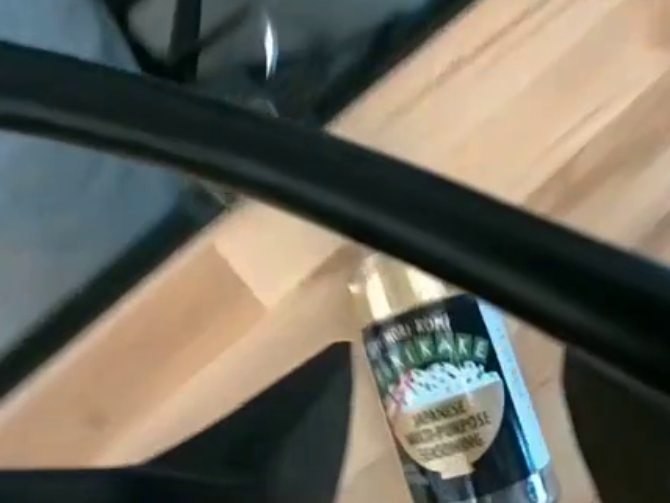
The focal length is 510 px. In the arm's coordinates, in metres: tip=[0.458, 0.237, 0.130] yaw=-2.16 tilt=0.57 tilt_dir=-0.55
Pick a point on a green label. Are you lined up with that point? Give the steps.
Green label: pixel (450, 416)
Going straight down, the gripper lands at: (461, 363)
Offset right in the picture ≈ 0.002 m
Offset up in the picture ≈ -0.016 m
Picture right, in the arm's axes = (cos(yaw), sin(yaw)) = (cos(-2.16), sin(-2.16)) = (-0.556, -0.831)
Picture up, in the arm's axes = (-sin(yaw), cos(yaw)) = (0.831, -0.556)
Move = offset right × picture right + offset up × picture up = 0.002 × (-0.556, -0.831) + (-0.016) × (0.831, -0.556) = (-0.014, 0.007) m
Goal = tip + move = (0.458, 0.237) + (-0.014, 0.007) = (0.444, 0.244) m
Length of the move = √((-0.014)² + 0.007²) = 0.016 m
Lined up (within 0.02 m)? 0.016 < 0.02, so yes
